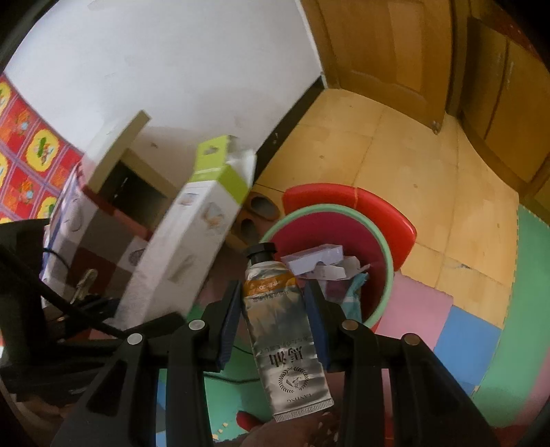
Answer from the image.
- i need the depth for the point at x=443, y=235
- about 67.8 centimetres
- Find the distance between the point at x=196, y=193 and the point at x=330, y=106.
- about 135.0 centimetres
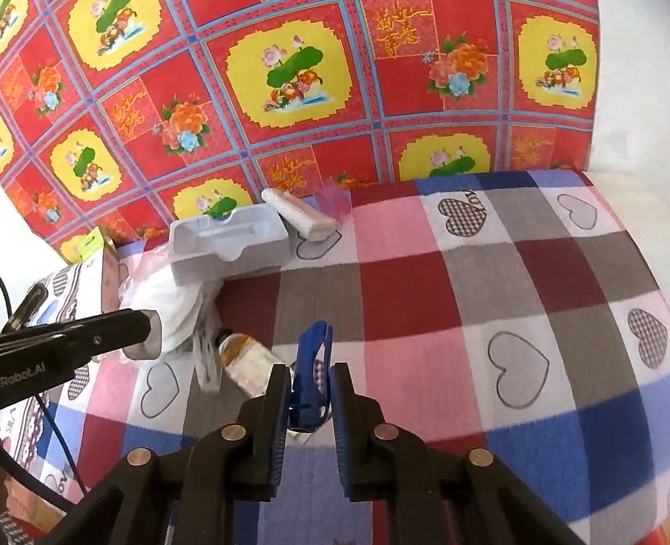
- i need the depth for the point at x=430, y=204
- about 30.4 centimetres
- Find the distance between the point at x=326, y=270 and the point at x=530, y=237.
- about 19.8 centimetres
